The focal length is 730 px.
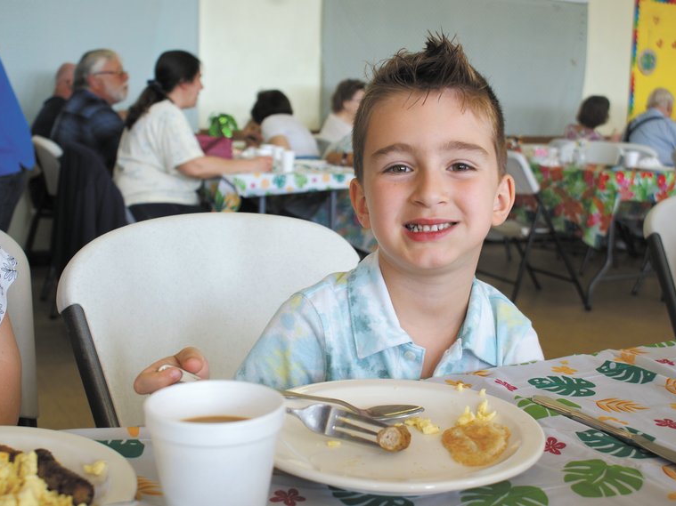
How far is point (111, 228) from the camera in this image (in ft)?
9.86

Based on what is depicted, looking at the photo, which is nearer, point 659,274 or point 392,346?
point 392,346

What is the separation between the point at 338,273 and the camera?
1077 millimetres

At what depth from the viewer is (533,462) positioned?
1.75 ft

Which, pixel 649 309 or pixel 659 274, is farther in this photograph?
pixel 649 309

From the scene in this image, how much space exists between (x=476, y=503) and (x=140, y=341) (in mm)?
714

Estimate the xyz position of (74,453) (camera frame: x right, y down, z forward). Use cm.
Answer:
(-19, 14, 51)

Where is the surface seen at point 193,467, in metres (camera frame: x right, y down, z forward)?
(-0.08, 0.12, 0.41)

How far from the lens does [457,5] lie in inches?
258

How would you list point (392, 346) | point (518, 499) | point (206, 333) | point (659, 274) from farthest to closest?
point (659, 274), point (206, 333), point (392, 346), point (518, 499)

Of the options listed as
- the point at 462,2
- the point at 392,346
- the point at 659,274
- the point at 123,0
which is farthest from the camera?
the point at 462,2

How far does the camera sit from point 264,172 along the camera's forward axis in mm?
3300

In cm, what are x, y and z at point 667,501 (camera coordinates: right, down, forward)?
(24, 18, 52)

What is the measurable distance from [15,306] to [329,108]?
5.26 metres

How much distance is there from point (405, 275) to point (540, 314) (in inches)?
117

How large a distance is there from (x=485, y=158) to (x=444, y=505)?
23.7 inches

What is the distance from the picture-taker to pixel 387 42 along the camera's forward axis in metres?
6.31

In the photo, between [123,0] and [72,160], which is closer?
[72,160]

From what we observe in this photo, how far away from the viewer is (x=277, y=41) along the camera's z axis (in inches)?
228

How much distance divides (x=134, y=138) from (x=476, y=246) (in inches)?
100

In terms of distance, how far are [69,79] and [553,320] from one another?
3390mm

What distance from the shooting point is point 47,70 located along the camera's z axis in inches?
194

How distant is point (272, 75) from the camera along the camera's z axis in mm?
5818
